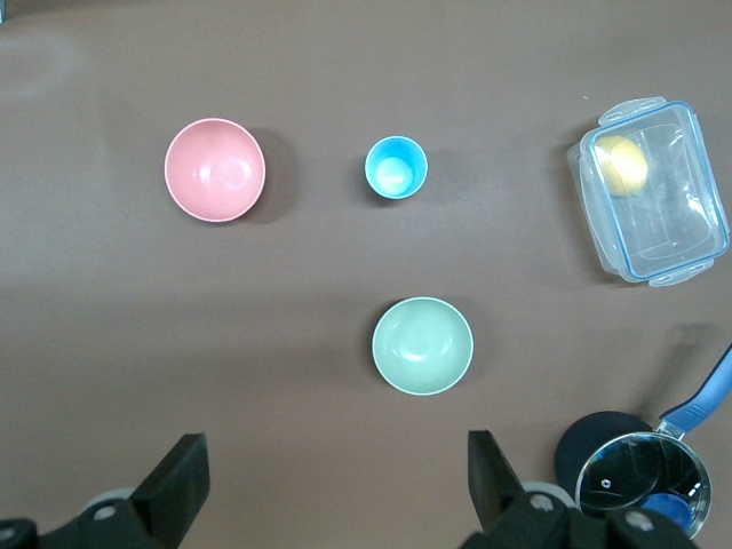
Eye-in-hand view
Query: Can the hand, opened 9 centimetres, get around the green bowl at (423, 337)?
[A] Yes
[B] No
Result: [B] No
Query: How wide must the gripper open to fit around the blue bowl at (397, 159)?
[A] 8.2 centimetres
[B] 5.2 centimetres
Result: [A] 8.2 centimetres
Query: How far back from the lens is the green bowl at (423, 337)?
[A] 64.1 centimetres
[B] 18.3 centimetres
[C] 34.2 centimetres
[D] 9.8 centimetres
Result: [A] 64.1 centimetres
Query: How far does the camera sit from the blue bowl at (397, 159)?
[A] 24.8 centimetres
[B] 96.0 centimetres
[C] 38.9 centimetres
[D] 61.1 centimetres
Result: [D] 61.1 centimetres
